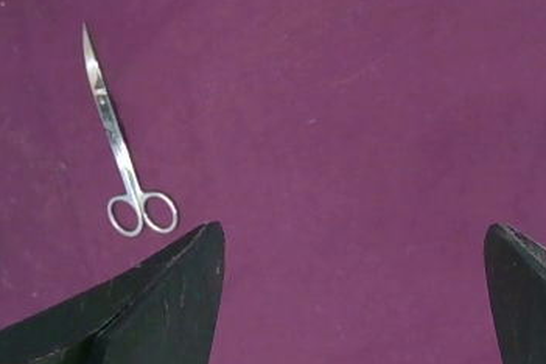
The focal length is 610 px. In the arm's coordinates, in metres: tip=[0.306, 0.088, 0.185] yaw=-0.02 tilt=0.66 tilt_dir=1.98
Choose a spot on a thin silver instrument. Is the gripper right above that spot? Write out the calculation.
Thin silver instrument: pixel (137, 201)
Going straight down, the gripper lands at: (462, 111)
Error right in the image: about -0.203 m
Error up in the image: about -0.071 m
Image right, in the arm's axes = (cos(yaw), sin(yaw)) = (cos(-0.02), sin(-0.02)) = (1.000, -0.020)
Image up, in the arm's axes = (-sin(yaw), cos(yaw)) = (0.020, 1.000)
Move = error right * image right + error up * image up = -0.203 * (1.000, -0.020) + (-0.071) * (0.020, 1.000) = (-0.204, -0.067) m
Goal = tip + move = (0.306, 0.088) + (-0.204, -0.067) = (0.102, 0.021) m
Length of the move = sqrt((-0.204)^2 + (-0.067)^2) = 0.215 m
Lined up (within 0.02 m)? 0.215 >= 0.02, so no
